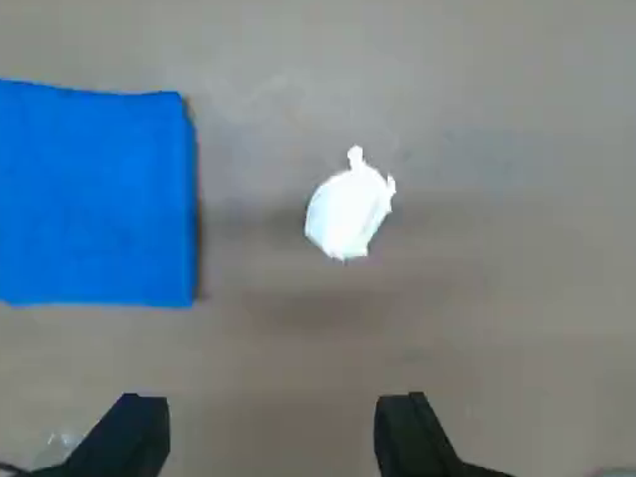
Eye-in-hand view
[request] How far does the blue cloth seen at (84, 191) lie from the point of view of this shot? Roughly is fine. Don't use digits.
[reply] Forty centimetres
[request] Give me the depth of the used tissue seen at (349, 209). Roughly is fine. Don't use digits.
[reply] Forty-one centimetres
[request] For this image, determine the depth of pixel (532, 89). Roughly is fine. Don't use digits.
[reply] Forty-three centimetres
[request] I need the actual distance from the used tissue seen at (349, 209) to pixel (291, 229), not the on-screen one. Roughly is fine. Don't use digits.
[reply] Seven centimetres
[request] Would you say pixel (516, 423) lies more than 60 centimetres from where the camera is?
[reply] No
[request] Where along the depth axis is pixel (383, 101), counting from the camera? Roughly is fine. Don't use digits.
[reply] Forty-three centimetres
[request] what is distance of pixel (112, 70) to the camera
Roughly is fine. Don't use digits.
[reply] Forty-two centimetres
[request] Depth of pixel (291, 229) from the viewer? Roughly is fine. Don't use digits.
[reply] Forty-five centimetres
